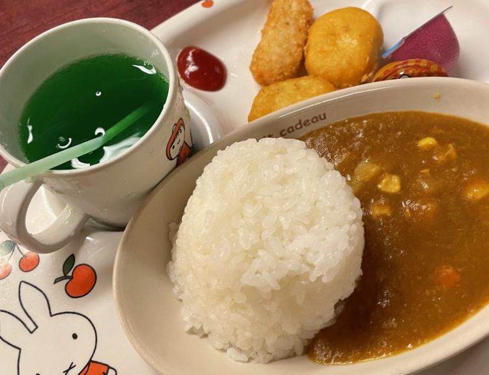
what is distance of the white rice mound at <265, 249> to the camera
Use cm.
28.4cm.

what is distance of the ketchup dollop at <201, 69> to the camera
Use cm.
36.5cm.

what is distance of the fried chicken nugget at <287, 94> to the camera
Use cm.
33.9cm.

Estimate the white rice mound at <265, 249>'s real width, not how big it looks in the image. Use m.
0.075m.

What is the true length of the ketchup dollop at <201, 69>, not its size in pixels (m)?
0.028m.

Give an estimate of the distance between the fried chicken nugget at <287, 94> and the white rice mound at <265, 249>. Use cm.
8.9cm.

